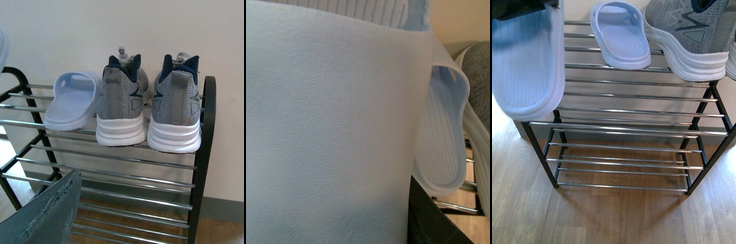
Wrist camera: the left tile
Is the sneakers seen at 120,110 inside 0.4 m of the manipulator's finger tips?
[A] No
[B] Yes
B

